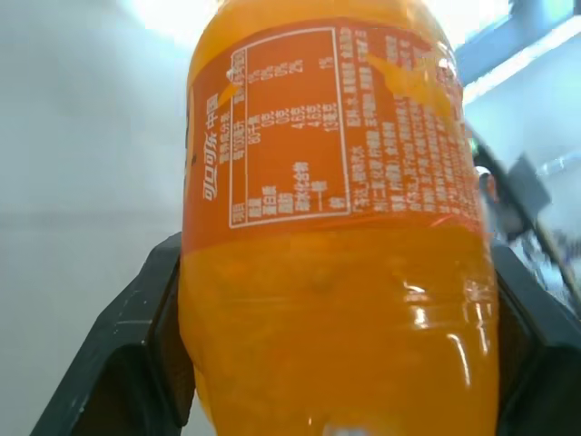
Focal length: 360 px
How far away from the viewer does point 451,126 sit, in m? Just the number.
0.063
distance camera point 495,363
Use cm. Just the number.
6.0
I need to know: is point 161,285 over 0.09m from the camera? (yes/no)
No.
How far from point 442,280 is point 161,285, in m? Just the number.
0.048
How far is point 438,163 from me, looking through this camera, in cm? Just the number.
5.8
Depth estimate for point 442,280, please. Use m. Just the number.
0.056
